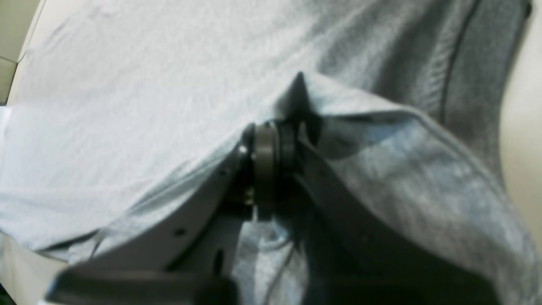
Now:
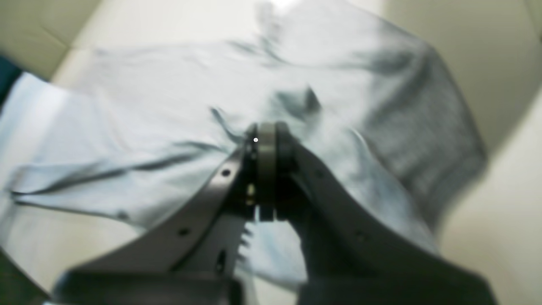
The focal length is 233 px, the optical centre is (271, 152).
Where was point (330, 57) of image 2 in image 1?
out of view
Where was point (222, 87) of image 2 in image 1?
[129, 38]
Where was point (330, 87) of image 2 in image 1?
out of view
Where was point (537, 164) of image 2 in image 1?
out of view
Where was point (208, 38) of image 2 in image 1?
out of view
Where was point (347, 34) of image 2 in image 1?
out of view
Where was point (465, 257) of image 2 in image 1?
[536, 158]
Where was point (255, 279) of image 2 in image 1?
hidden
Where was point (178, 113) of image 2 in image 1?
[93, 91]
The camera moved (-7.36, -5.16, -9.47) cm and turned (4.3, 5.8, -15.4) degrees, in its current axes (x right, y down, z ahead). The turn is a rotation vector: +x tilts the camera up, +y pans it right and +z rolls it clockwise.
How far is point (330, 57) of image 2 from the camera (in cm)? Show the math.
Match in image 1: out of view, so can't triangulate
Depth by eye ≈ 30.2 cm
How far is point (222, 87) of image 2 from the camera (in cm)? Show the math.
Match in image 1: (129, 38)
Lens distortion: small
With the camera's turn undone = (129, 38) rotated by (-4.3, -5.8, 15.4) degrees = (136, 16)
Disparity in x = 136 - 222 = -86 px
Pixels from centre = 136 - 271 = -135 px
Depth = (focal length * move right - pixels from centre * move ahead) / disparity = (233 * (-7.36) - (-135) * (-9.47)) / (-86) = (-1714.88 - 1278.45) / (-86) = -2993.33 / (-86) = 34.8 cm
